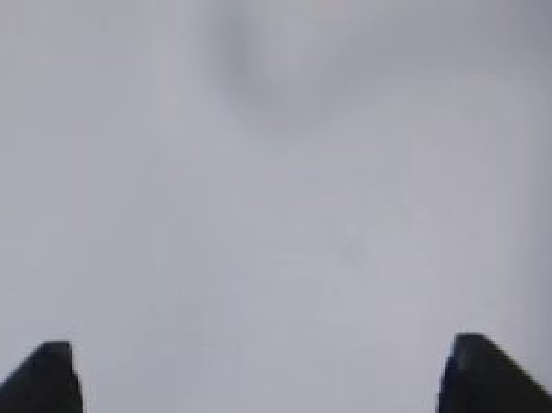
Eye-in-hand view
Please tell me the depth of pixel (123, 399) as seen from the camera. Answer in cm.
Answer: about 33 cm
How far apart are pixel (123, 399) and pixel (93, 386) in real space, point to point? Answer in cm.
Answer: about 1 cm
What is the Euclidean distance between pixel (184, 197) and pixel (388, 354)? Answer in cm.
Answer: about 9 cm
